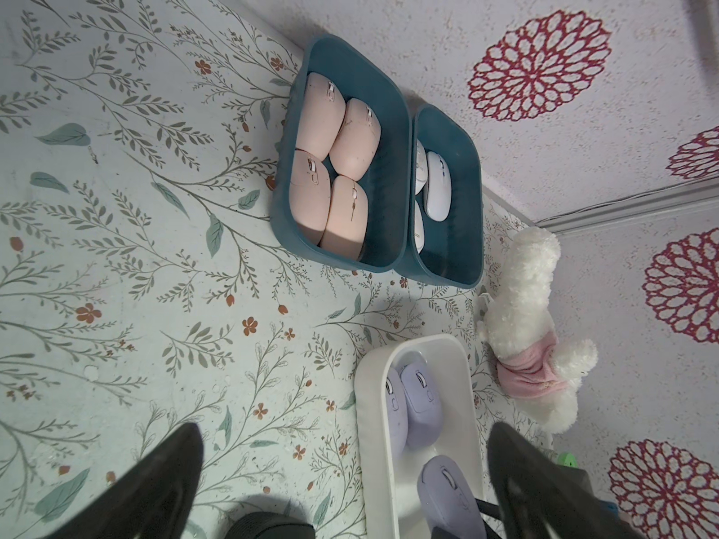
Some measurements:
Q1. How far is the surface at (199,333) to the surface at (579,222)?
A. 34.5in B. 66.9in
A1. A

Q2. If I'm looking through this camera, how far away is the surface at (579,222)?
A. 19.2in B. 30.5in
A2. B

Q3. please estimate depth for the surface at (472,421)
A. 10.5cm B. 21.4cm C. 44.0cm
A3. C

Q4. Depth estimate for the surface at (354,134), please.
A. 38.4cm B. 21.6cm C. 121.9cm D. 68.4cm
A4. A

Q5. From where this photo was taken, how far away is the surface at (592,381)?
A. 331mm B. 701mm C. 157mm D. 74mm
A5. B

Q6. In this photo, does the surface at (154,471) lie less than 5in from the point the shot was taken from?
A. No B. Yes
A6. B

